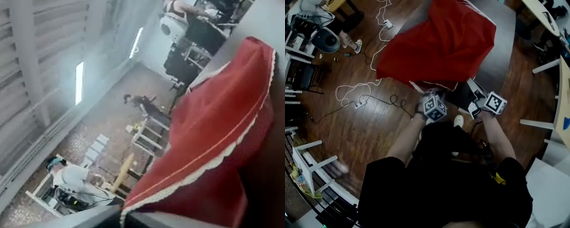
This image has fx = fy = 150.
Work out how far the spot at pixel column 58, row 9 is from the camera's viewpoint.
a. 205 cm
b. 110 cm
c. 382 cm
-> a
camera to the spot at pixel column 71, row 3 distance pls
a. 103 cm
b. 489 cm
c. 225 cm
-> c
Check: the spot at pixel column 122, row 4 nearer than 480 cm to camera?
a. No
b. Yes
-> b
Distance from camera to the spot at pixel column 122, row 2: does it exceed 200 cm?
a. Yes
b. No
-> a
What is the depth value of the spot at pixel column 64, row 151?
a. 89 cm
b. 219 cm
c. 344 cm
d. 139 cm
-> c
